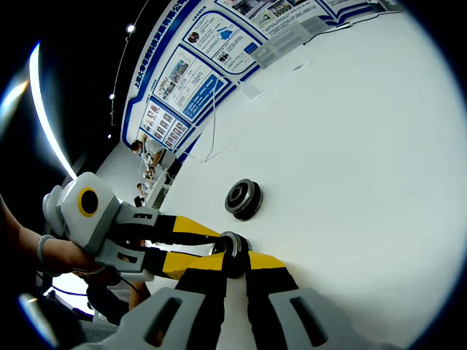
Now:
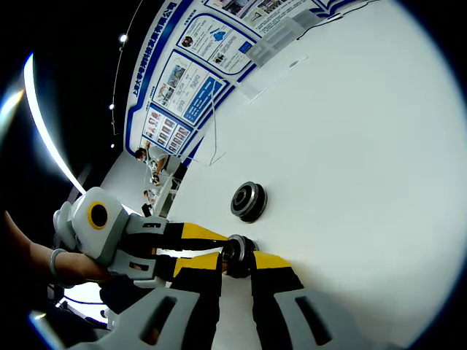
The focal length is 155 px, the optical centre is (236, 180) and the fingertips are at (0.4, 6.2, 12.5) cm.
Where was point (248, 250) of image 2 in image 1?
[243, 249]
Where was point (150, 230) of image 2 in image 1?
[141, 221]
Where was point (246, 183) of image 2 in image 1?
[243, 180]
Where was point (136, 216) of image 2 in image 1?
[127, 206]
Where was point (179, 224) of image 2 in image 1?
[171, 216]
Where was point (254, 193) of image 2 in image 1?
[250, 191]
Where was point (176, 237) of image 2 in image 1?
[167, 230]
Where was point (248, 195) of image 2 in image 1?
[244, 193]
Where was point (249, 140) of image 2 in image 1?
[247, 138]
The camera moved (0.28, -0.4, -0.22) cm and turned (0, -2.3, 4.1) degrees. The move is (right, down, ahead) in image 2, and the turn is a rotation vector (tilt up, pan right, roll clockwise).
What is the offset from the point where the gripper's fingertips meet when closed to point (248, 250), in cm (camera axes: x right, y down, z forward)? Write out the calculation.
In image 1: (243, 249)
Lens distortion: small
With the camera's turn undone = (243, 249) rotated by (0, 2.3, -4.1) degrees = (254, 248)
Disparity in x = 254 − 248 = 6 px, too small to triangulate
Estimated depth ≈ 12.6 cm
Right of the camera ≈ 1.1 cm
Down from the camera ≈ 6.1 cm
From the fingertips = (right, down, depth) − fingertips = (1.1, 6.1, 12.6) − (0.4, 6.2, 12.5) = (0.7, -0.1, 0.1) cm
Between the fingers? yes
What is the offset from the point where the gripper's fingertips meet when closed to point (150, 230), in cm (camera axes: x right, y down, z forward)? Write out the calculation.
In image 1: (141, 221)
Lens distortion: too large to triangulate
Estimated depth ≈ 14.4 cm
Right of the camera ≈ -9.3 cm
Down from the camera ≈ 5.5 cm
From the fingertips = (right, down, depth) − fingertips = (-9.3, 5.5, 14.4) − (0.4, 6.2, 12.5) = (-9.7, -0.7, 1.9) cm
Between the fingers? no
